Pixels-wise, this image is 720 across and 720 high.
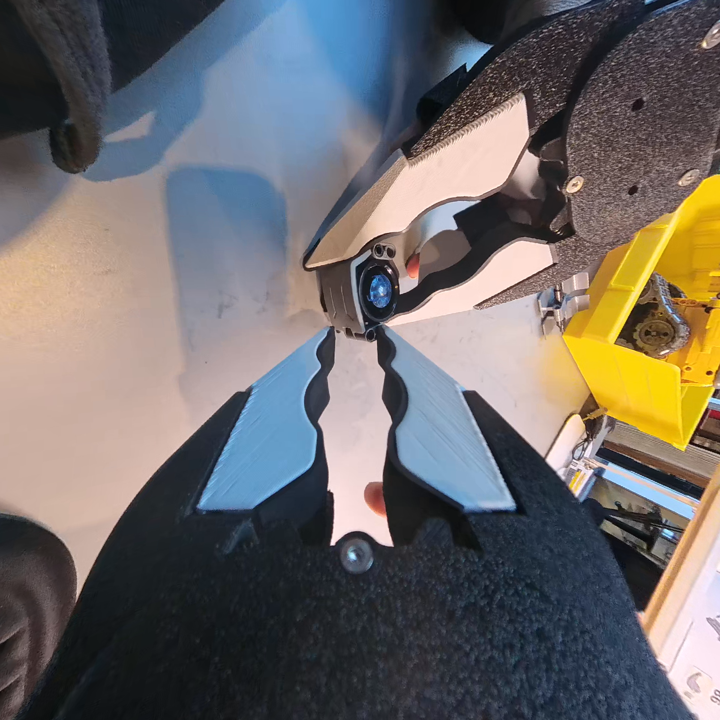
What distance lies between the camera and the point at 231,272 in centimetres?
14.2

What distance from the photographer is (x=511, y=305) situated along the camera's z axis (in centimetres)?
27.8

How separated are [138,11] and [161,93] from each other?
3.0 cm

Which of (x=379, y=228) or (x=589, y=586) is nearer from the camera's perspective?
(x=589, y=586)

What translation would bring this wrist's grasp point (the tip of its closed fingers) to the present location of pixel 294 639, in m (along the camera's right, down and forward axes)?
(-0.009, 0.054, -0.110)

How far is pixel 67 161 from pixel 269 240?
0.071m

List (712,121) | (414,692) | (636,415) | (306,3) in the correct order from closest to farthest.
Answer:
(414,692) < (712,121) < (306,3) < (636,415)

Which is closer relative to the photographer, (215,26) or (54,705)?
(54,705)

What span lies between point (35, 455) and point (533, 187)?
0.780 ft

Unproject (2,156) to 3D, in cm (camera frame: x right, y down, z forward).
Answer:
(-11.4, -6.5, 9.6)

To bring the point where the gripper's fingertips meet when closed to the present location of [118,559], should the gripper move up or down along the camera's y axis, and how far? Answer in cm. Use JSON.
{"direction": "down", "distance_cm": 5.0}

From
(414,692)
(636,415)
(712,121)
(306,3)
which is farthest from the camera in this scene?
(636,415)

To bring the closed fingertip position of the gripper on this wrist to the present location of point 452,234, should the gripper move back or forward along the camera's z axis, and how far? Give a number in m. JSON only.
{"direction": "forward", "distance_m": 0.024}

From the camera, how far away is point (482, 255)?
144 millimetres

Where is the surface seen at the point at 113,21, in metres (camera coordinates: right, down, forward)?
(-0.066, -0.091, 0.081)

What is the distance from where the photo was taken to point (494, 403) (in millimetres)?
308

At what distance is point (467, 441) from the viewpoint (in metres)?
0.078

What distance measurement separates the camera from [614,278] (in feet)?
1.045

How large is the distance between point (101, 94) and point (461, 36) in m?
0.203

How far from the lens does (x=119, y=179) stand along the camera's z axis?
0.112 meters

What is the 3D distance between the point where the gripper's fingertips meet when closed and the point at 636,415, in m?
0.484

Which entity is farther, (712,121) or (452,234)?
(452,234)

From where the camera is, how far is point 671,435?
0.409 meters

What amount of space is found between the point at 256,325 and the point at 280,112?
0.097 metres

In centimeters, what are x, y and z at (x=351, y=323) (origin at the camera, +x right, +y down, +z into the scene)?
(-0.4, -1.8, 15.0)

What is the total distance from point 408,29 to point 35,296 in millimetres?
211

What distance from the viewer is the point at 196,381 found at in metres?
0.146
